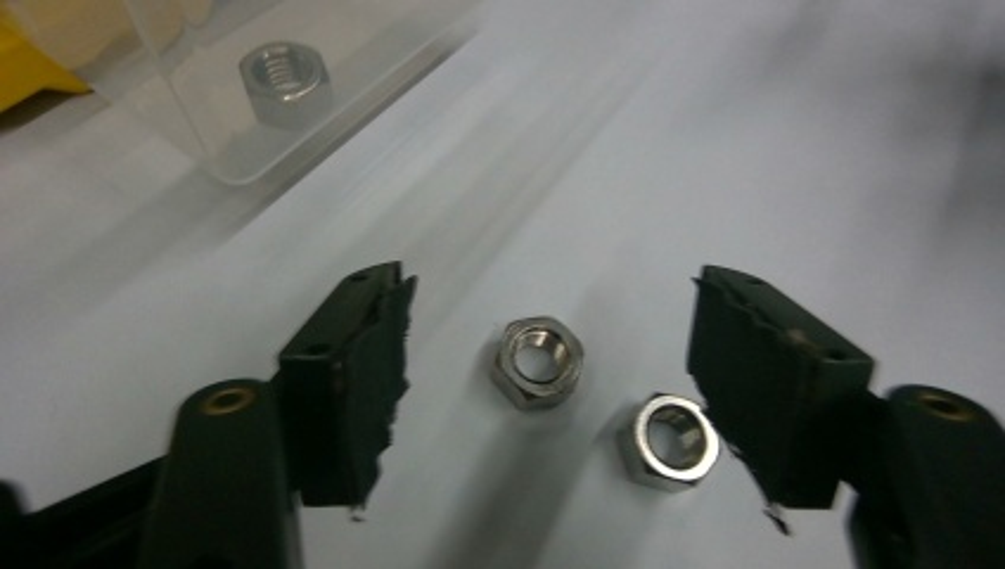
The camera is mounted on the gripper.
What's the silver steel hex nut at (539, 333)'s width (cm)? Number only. 2.2
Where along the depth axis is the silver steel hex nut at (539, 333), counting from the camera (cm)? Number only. 13.3
